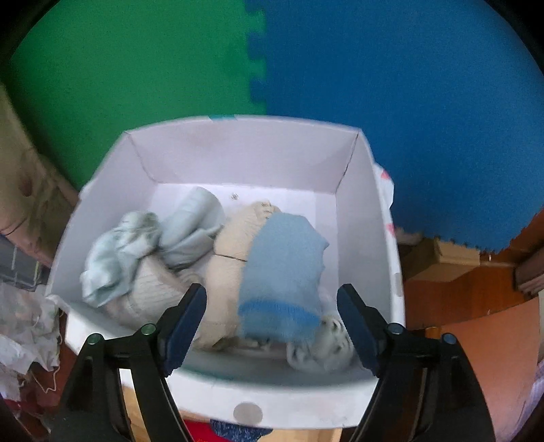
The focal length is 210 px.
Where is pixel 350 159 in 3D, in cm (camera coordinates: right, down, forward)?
(9.1, -8.3, 22.0)

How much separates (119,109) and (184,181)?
22.7 centimetres

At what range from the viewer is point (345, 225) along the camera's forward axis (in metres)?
0.228

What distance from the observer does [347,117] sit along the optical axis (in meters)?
0.271

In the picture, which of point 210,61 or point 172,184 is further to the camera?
point 172,184

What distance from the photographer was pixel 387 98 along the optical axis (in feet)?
0.732

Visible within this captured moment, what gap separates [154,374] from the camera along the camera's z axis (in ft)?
0.156

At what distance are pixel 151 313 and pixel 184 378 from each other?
95 millimetres

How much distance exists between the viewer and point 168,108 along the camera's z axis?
28.5 centimetres

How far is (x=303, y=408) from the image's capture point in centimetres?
15.8

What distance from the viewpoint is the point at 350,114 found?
26.5cm

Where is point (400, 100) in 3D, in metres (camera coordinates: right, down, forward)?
(0.189, -0.191, 0.219)

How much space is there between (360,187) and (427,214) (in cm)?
38.4

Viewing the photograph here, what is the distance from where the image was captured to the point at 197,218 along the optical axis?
0.658 ft

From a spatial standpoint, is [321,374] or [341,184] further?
[341,184]

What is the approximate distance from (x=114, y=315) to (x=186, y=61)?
0.335 m

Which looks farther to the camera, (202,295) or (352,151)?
(352,151)

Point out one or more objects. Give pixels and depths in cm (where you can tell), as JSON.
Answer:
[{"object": "pale garments", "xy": [135, 251], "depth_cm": 15.2}, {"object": "light blue underwear", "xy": [282, 275]}, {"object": "white box", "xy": [237, 159], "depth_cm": 24.8}]
